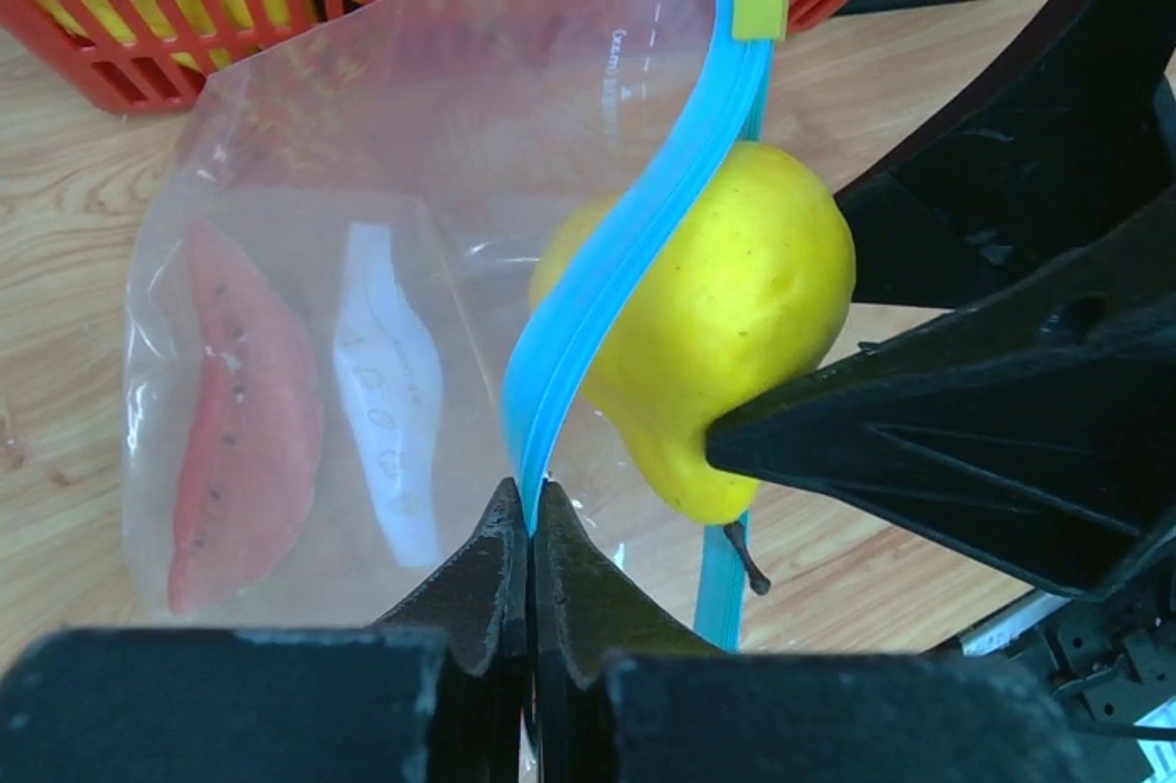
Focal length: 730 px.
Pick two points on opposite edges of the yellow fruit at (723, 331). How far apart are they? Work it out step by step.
Physical span ≈ 7.9 cm
Opposite edges: (647, 480), (808, 169)
Span in pixels = √((808 − 647)² + (480 − 169)²) = 350 px
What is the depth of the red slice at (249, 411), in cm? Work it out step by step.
Physical span ≈ 14.9 cm
Opposite edges: (242, 588), (256, 266)
Span in pixels = √((256 − 242)² + (588 − 266)²) = 322 px
Depth = focal length × physical span ÷ span in pixels = 730 × 14.9 ÷ 322 = 33.8 cm
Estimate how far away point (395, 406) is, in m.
0.347
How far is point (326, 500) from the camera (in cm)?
33.8
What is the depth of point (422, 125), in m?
0.366
